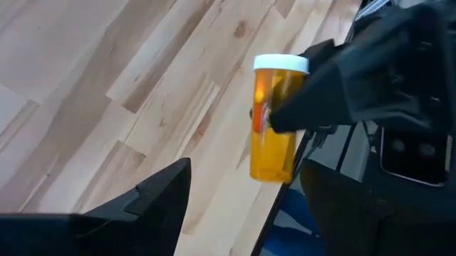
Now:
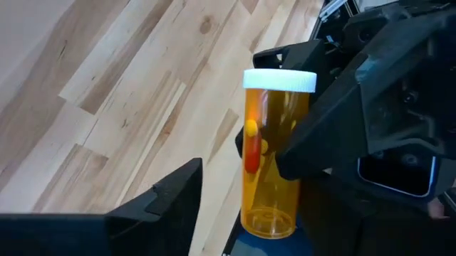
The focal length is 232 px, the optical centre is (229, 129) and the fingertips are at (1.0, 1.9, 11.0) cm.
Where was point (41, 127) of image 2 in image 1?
[90, 124]
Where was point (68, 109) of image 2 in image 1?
[112, 107]
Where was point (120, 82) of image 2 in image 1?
[160, 83]
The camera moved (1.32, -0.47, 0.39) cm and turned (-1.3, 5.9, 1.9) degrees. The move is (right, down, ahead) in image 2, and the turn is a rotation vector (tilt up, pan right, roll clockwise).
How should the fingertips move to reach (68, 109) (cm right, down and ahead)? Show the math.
In image 1: (112, 107)
Lens distortion: small, but the parallax is too slight for a reliable depth
Depth ≈ 27.2 cm
Right of the camera ≈ -19.2 cm
Down from the camera ≈ -2.5 cm
Offset = (right, down, depth) - fingertips = (-19.2, -2.5, 27.2) - (1.0, 1.9, 11.0) = (-20.2, -4.4, 16.2) cm
Is that point where the fingertips would close? no
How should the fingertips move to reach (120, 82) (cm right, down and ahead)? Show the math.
In image 1: (160, 83)
Lens distortion: small
With the camera's turn undone = (160, 83) rotated by (1.3, -5.9, -1.9) degrees = (131, 78)
Disparity in x = 131 - 120 = 11 px
Pixels from centre = 131 - 229 = -98 px
Depth = (focal length · move right - pixels from centre · move ahead) / disparity = (232 · 1.32 - (-98) · 0.39) / 11 = (306.24 - (-38.22)) / 11 = 344.46 / 11 = 31.3 cm
Right of the camera = (x - centre x) · depth / focal length = (120 - 229) · 31.3 / 232 = -14.7 cm
Down from the camera = (y - centre y) · depth / focal length = (82 - 129) · 31.3 / 232 = -6.3 cm
Offset = (right, down, depth) - fingertips = (-14.7, -6.3, 31.3) - (1.0, 1.9, 11.0) = (-15.7, -8.2, 20.3) cm
Is that point where the fingertips would close? no
